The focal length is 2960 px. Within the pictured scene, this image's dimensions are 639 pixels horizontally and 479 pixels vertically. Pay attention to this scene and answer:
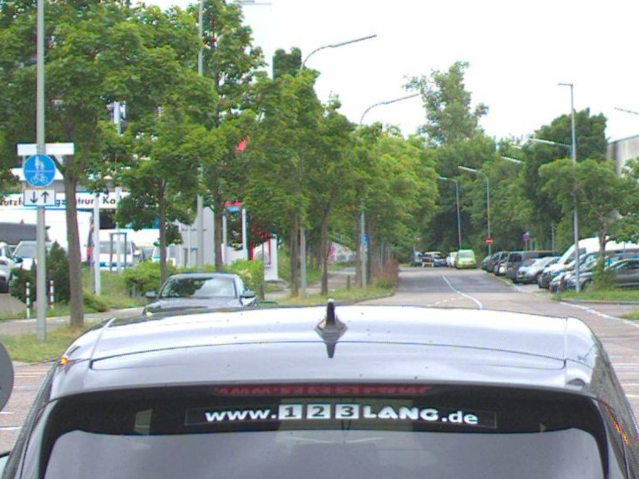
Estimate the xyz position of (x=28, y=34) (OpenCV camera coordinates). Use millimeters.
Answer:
(-5360, -3770, 55312)

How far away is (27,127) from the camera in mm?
56823

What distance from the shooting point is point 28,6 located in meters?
56.5

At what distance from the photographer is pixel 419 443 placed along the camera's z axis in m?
5.72

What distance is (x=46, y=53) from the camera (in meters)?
55.7

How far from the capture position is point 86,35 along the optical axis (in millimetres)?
55365

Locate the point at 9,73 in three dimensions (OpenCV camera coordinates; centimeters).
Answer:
(-573, -305, 5521)

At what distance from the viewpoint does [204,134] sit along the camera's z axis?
2691 inches

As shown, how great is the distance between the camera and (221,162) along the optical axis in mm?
67511

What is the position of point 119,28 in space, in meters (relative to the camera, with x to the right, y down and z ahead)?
(-3.68, -3.87, 55.20)

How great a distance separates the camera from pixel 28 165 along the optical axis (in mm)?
57645

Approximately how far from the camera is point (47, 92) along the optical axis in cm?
5516

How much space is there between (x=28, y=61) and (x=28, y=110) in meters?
1.97
